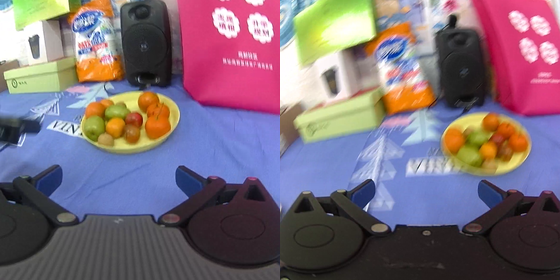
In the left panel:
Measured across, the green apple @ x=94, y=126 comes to 1.7 inches.
